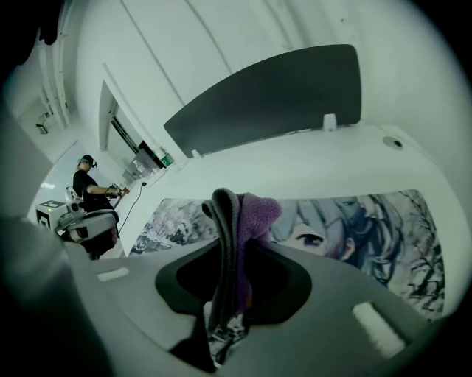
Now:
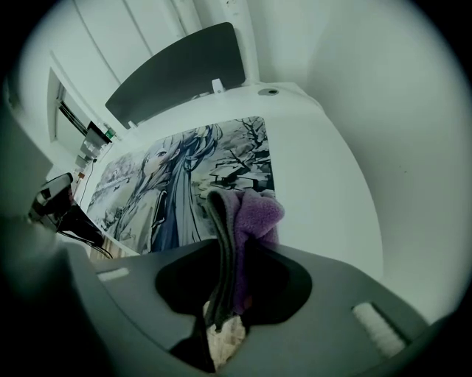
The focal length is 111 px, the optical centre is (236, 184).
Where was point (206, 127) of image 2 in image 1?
[372, 199]
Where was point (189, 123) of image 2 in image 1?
[329, 180]
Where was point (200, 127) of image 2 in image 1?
[360, 195]
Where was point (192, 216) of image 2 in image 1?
out of view
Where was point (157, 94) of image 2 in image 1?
[239, 122]
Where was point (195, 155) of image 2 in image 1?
[385, 256]
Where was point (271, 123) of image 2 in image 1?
out of view
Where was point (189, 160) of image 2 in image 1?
[380, 265]
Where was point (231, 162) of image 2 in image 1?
out of view
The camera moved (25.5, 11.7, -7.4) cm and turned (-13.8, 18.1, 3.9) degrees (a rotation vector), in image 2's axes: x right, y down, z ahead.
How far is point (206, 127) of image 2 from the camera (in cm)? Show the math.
Same point in image 1: (372, 199)
Lens distortion: too large to triangulate
Estimated depth ≈ 25.3 cm
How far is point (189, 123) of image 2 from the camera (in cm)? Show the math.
Same point in image 1: (329, 180)
Lens distortion: too large to triangulate
Estimated depth ≈ 29.3 cm
